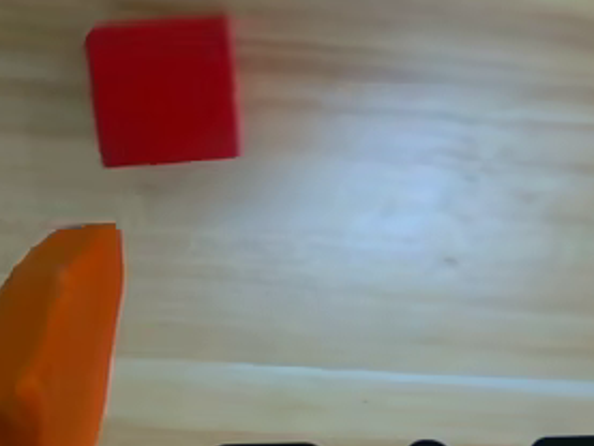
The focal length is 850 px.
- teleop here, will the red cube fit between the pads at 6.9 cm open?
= Yes.
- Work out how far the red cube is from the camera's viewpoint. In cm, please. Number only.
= 23.7
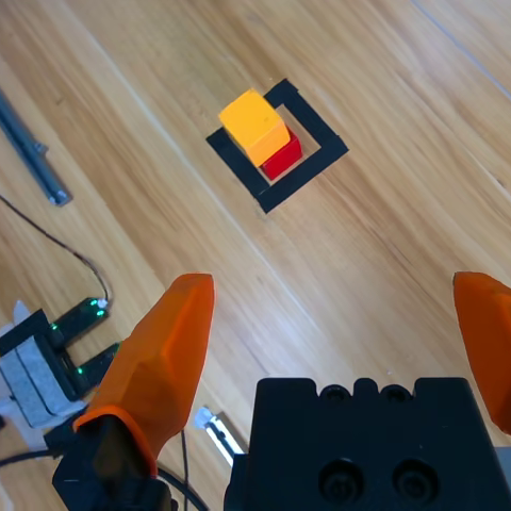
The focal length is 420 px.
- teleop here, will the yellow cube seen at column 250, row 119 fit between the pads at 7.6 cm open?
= Yes.
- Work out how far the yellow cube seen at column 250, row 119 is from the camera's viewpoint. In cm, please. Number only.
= 33.8
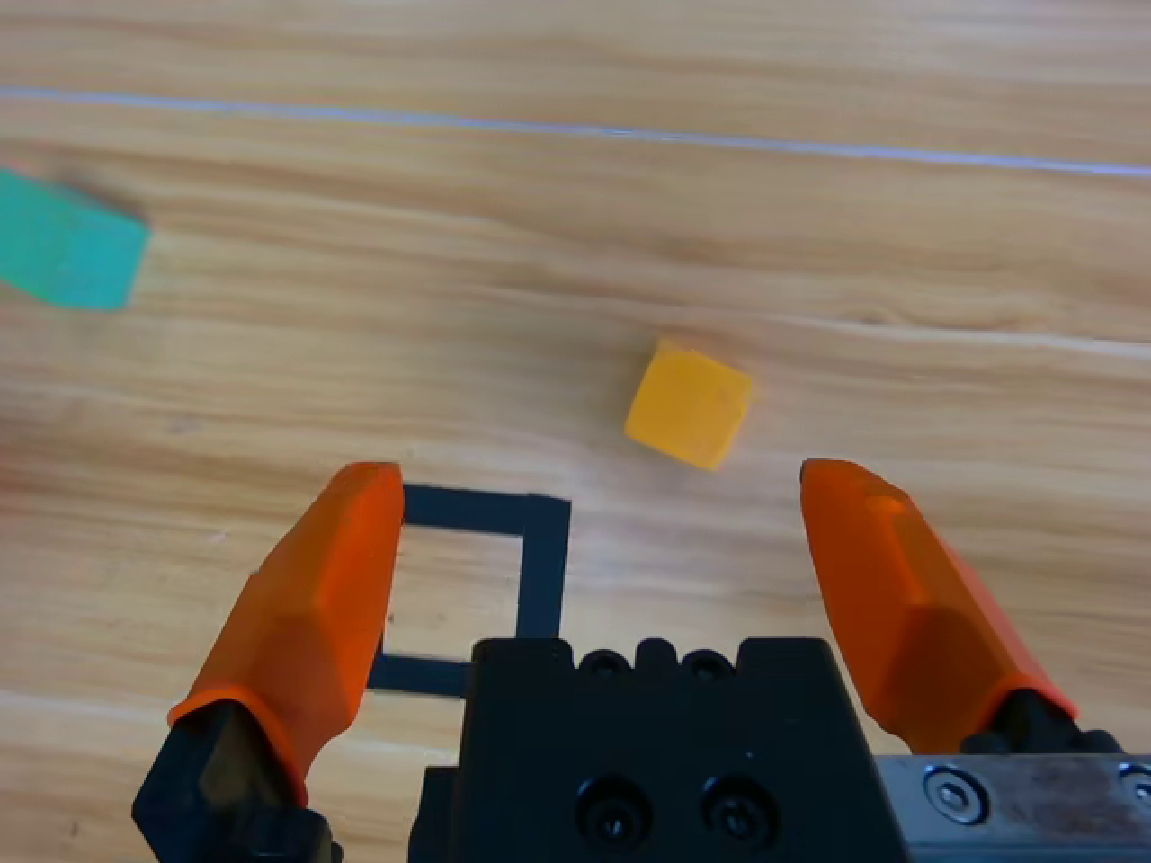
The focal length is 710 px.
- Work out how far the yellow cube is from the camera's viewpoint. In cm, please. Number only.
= 27.6
